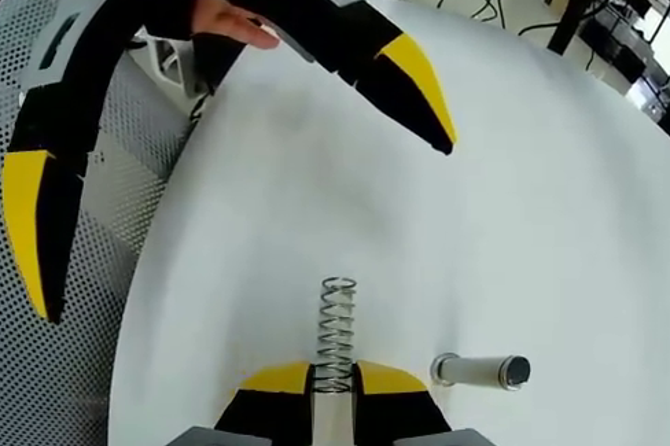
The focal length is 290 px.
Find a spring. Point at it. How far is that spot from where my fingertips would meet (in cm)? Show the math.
Where the fingertips would meet: at (332, 371), depth ≈ 12.5 cm
Spring: at (339, 317), depth ≈ 12.9 cm
Ahead = object depth - fingertip depth = 12.9 - 12.5 = 0.4 cm
Right of the fingertips ≈ 0.3 cm
Down from the fingertips ≈ -2.6 cm
Distance = √(ahead² + right² + down²) = √(0.4² + 0.3² + (-2.6)²) = 2.6 cm
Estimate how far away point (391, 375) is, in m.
0.094
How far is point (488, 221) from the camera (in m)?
0.151
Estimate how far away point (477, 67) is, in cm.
21.6
